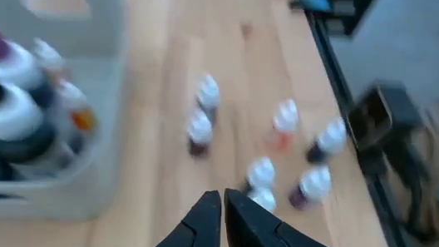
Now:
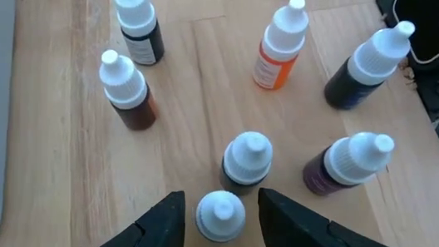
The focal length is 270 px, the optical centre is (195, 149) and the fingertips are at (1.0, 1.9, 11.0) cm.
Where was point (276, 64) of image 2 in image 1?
[279, 134]
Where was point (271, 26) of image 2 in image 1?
[277, 112]
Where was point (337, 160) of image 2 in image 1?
[306, 183]
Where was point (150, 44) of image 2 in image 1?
[211, 115]
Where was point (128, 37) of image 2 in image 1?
[202, 108]
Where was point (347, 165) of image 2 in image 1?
[310, 185]
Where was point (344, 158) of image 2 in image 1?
[309, 181]
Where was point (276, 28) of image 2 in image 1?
[279, 114]
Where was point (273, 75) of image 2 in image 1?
[277, 141]
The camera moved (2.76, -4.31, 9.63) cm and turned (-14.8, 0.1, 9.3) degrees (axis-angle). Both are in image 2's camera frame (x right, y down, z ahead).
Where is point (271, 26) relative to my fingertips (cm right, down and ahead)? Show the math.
Same point in image 1: (277, 112)
Lens distortion: small
Without the rotation = (277, 112) rotated by (14.8, -0.1, -9.3) degrees = (269, 23)
Parallax in y = 23 − 26 = -3 px, too small to triangulate
Depth ≈ 11.2 cm
Right of the camera = (x − centre x) × depth / focal length = (271 − 195) × 11.2 / 270 = 3.2 cm
Down from the camera = (y − centre y) × depth / focal length = (26 − 149) × 11.2 / 270 = -5.1 cm
From the fingertips = (right, down, depth) − fingertips = (3.2, -5.1, 11.2) − (1.0, 1.9, 11.0) = (2.2, -7.0, 0.2) cm
Between the fingers? no
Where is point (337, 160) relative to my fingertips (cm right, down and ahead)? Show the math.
Same point in image 1: (306, 183)
Lens distortion: small
Without the rotation = (306, 183) rotated by (14.8, -0.1, -9.3) degrees = (305, 95)
Parallax in y = 95 − 160 = -65 px
Pixels from centre = 95 − 149 = -54 px
Depth = (focal length × move down − pixels from centre × move ahead) / parallax = (270 × (-4.31) − (-54) × 9.63) / (-65) = (-1163.7 − (-520.02)) / (-65) = -643.68 / (-65) = 9.9 cm
Right of the camera = (x − centre x) × depth / focal length = (337 − 195) × 9.9 / 270 = 5.2 cm
Down from the camera = (y − centre y) × depth / focal length = (160 − 149) × 9.9 / 270 = 0.4 cm
From the fingertips = (right, down, depth) − fingertips = (5.2, 0.4, 9.9) − (1.0, 1.9, 11.0) = (4.2, -1.5, -1.1) cm
Between the fingers? maybe
